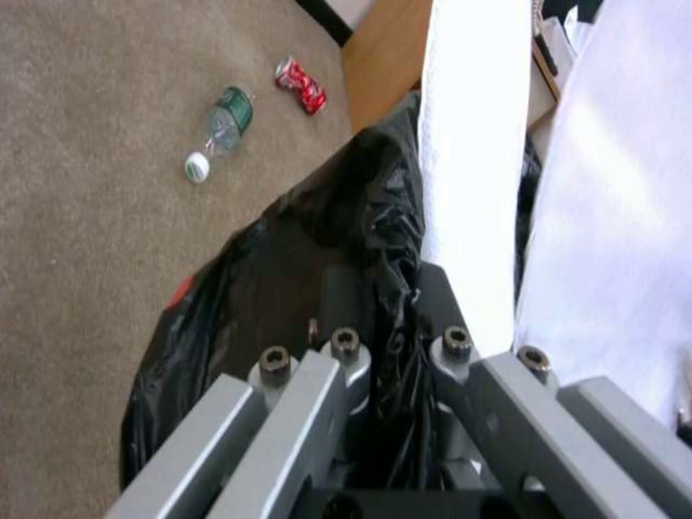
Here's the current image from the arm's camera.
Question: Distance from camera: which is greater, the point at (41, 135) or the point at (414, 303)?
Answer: The point at (41, 135) is farther.

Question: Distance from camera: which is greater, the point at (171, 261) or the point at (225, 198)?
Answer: The point at (225, 198) is farther.

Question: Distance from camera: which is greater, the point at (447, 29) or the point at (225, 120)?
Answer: The point at (225, 120) is farther.

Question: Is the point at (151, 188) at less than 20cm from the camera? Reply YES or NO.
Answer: NO

